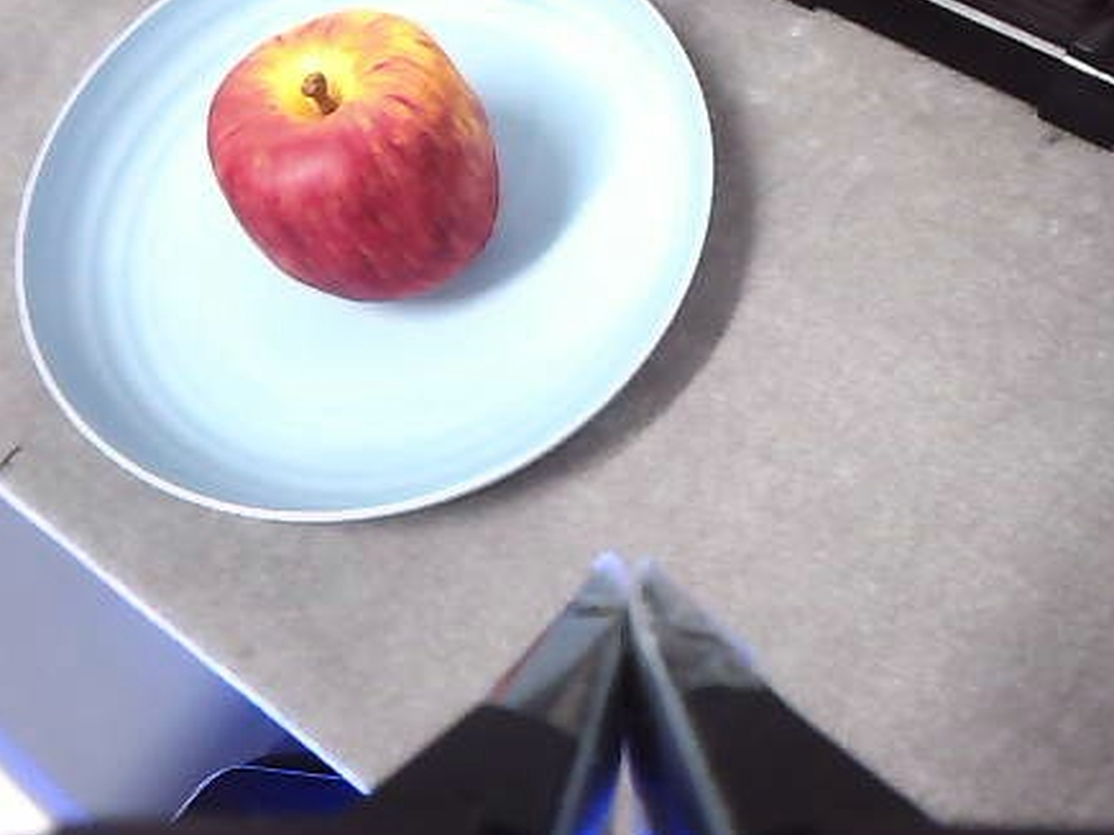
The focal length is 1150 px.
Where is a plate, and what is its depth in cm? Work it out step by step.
Position in the image: (560, 279)
Opposite edges: (42, 379), (686, 57)
Size in the image = sqrt((686 - 42)**2 + (379 - 57)**2) = 720 px
Physical size ~ 19.8 cm
Depth = focal length * physical size / size in the image = 1150 * 19.8 / 720 = 31.6 cm
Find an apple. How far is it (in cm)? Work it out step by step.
Position in the image: (356, 151)
Opposite edges: (292, 29), (424, 292)
Size in the image = sqrt((424 - 292)**2 + (292 - 29)**2) = 294 px
Physical size ~ 7.2 cm
Depth = focal length * physical size / size in the image = 1150 * 7.2 / 294 = 28.2 cm
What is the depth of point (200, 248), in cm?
34.4
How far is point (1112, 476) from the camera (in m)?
0.30
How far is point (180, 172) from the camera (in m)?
0.35
